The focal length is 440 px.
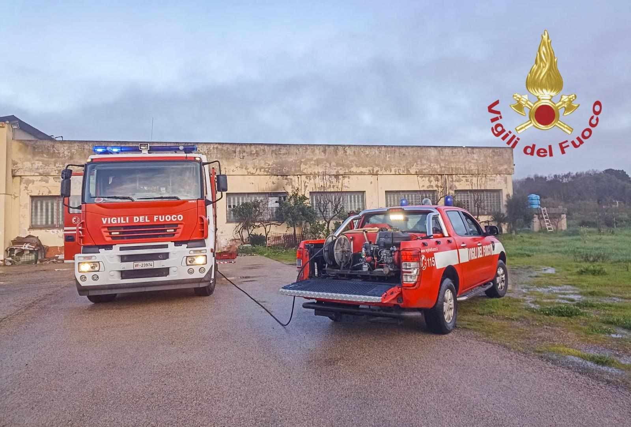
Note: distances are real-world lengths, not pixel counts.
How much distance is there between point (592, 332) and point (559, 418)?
109 inches

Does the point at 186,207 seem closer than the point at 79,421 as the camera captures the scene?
No

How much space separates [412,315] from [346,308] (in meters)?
0.82

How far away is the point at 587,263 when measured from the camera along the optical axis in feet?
39.8

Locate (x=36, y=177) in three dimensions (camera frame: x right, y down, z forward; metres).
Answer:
(-12.48, -1.61, 19.47)

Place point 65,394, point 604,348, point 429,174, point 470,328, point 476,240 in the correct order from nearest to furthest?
point 65,394 → point 604,348 → point 470,328 → point 476,240 → point 429,174

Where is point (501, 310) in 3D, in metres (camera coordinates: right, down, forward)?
(2.93, 1.53, 6.87)

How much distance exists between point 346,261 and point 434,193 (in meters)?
18.5

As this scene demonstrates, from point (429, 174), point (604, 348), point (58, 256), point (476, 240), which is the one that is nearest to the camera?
point (604, 348)

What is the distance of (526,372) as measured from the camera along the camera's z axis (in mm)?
4262

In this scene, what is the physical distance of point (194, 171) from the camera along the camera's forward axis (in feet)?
28.0

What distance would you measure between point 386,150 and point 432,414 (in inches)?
808

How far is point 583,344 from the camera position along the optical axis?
503 centimetres

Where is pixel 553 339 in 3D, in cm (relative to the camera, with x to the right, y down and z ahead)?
(287, 152, 525)

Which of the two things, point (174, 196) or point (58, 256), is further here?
point (58, 256)

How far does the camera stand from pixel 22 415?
359 centimetres

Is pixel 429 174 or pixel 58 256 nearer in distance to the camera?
pixel 58 256

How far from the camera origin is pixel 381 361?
471cm

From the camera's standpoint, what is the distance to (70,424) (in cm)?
340

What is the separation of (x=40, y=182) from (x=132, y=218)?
14.8 metres

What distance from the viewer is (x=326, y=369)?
4.48 metres

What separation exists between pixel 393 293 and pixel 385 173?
60.6 feet

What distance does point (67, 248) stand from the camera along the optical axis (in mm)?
12422
